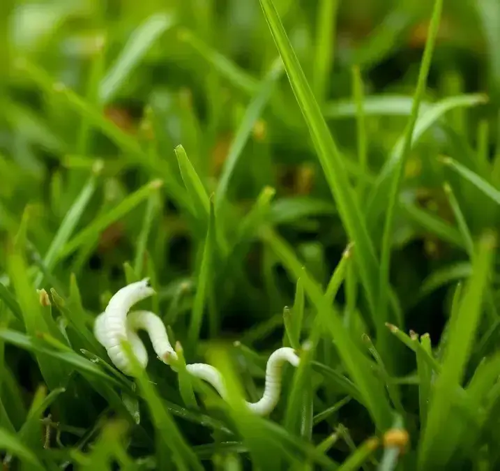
Query: Has the blade of grass near [337, 334] got more than 40 centimetres of space between it and the camera? True or false?
Result: False.
Query: Pixel [332, 167] or pixel [183, 234], which one's closer?
Result: Pixel [332, 167].
Query: is pixel [429, 178] behind pixel [384, 292] depth-wise
True or false?
Result: True.
